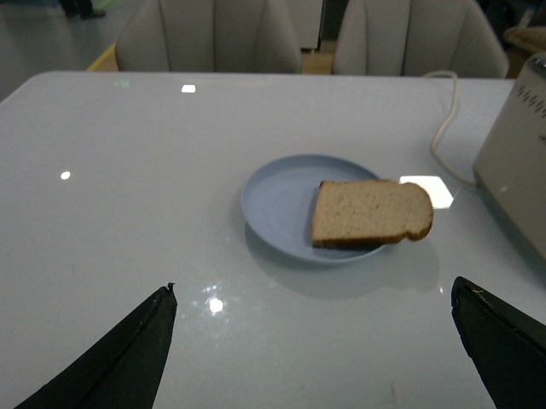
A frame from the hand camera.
Measured sideways from the fingers, the position of the bread at (371, 214) is 11cm right.
The bread at (371, 214) appears at a camera distance of 39cm.
The axial distance from the jaws to the plate at (277, 200) is 33cm.
